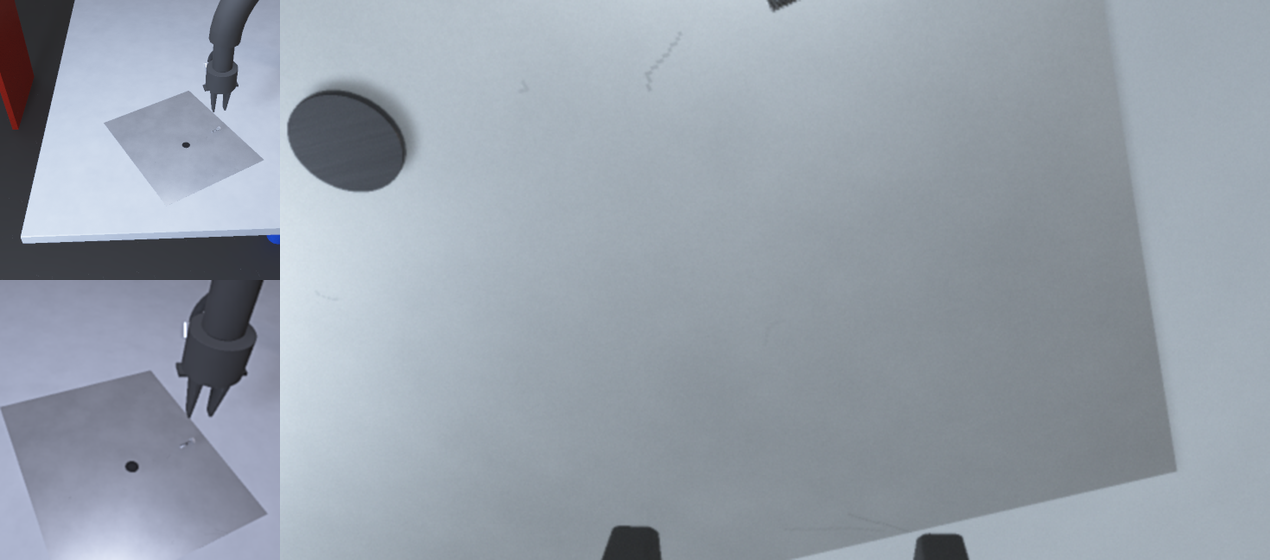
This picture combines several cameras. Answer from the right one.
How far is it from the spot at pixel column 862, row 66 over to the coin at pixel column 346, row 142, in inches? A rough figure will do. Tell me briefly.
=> About 4 inches.
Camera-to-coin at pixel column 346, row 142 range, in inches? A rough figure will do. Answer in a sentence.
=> The camera is 8 inches from the coin at pixel column 346, row 142.
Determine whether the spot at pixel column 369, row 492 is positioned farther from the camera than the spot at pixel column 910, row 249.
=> Yep.
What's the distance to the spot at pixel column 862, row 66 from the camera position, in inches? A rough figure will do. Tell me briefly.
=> 7 inches.
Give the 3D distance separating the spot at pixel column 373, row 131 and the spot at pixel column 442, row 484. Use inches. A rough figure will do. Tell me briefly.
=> About 4 inches apart.
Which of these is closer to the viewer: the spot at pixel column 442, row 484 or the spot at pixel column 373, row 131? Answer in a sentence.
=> The closer one is the spot at pixel column 373, row 131.
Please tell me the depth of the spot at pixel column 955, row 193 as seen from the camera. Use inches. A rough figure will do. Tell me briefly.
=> 8 inches from the camera.
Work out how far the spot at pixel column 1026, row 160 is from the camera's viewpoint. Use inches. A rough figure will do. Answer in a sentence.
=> It's about 8 inches away.
